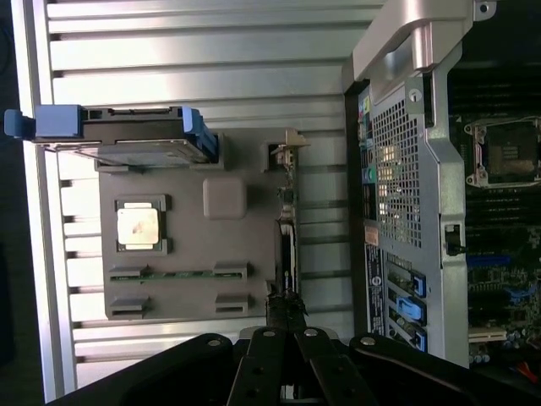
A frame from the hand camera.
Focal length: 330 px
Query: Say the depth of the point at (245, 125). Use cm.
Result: approx. 37 centimeters
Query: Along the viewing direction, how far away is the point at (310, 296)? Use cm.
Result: approx. 38 centimeters
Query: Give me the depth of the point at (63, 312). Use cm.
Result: approx. 37 centimeters
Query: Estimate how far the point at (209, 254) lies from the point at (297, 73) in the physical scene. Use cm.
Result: approx. 22 centimeters
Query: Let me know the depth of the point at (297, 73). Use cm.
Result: approx. 37 centimeters
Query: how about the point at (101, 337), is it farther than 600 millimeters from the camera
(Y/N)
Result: N
